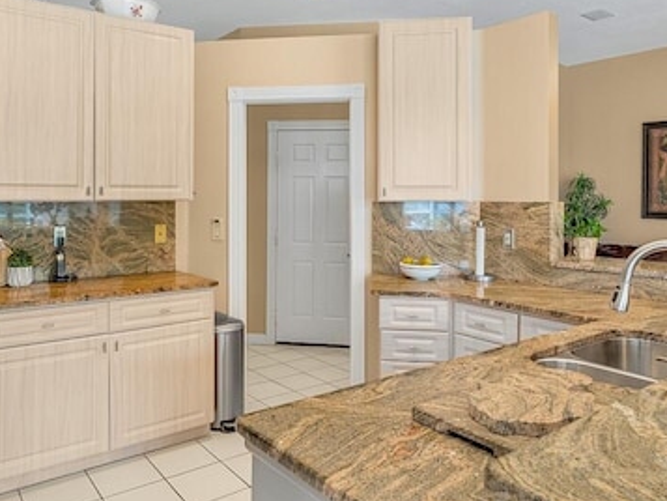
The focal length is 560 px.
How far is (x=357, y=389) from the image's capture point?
1.61 metres

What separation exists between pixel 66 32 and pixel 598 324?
291 cm

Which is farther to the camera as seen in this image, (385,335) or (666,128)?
(666,128)

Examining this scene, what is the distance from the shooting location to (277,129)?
5.27m

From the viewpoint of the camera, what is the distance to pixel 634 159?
597 cm

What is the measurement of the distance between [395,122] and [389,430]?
2.69 meters

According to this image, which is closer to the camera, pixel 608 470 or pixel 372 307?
pixel 608 470

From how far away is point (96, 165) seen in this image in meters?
3.02

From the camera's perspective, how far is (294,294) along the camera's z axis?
5.49 m

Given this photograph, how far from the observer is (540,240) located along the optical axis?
12.0 feet

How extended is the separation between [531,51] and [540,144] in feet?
1.92

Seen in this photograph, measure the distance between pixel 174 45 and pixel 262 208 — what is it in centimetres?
236

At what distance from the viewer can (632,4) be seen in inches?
167

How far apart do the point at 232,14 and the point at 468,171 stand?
87.0 inches

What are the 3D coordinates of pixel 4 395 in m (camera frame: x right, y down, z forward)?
(-1.50, 0.65, 2.55)

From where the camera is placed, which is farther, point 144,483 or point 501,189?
point 501,189

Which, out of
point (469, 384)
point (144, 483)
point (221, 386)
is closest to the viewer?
point (469, 384)

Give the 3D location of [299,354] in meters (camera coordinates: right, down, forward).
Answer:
(-0.32, 0.92, 5.25)

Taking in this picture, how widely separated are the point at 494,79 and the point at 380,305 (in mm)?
1655

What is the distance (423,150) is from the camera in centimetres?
370

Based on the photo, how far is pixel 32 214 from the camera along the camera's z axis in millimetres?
3104

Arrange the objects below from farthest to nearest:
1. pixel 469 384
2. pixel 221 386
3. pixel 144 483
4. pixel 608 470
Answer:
pixel 221 386 > pixel 144 483 > pixel 469 384 > pixel 608 470

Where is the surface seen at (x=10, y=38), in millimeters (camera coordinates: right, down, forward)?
(-1634, -1069, 2646)
